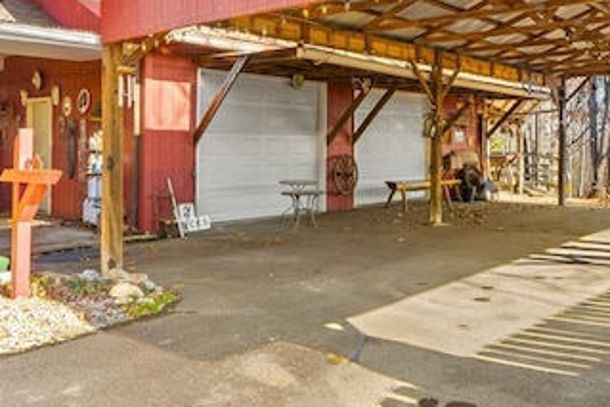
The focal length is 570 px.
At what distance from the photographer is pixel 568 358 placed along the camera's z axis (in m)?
3.40

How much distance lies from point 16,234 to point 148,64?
4368mm

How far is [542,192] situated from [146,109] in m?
13.0

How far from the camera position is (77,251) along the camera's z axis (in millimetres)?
7554

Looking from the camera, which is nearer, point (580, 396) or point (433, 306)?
point (580, 396)

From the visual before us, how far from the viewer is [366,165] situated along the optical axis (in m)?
12.1

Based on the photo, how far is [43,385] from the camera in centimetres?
360

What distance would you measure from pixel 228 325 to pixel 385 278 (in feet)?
6.15

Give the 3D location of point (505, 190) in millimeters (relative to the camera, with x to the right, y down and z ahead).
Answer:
(6321, -410, 17091)

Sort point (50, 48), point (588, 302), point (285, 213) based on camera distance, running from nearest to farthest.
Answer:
point (588, 302)
point (50, 48)
point (285, 213)

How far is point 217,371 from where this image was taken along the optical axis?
3586mm

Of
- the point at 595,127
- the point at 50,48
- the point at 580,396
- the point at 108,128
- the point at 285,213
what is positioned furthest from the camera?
the point at 595,127

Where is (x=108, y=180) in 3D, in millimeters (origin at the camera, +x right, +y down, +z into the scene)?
(-1852, -248, 6036)

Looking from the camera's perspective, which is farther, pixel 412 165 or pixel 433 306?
pixel 412 165

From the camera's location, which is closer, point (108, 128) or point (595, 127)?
point (108, 128)

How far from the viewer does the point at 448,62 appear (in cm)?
981

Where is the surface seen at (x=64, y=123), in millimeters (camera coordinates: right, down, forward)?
(-3746, -1332, 9998)

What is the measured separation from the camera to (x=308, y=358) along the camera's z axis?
3.69 metres

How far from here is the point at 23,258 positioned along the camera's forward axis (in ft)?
16.6

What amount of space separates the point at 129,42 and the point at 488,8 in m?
3.90

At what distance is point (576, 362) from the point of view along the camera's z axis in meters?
3.33

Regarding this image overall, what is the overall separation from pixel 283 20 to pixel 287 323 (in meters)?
3.96

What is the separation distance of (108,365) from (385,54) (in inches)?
246
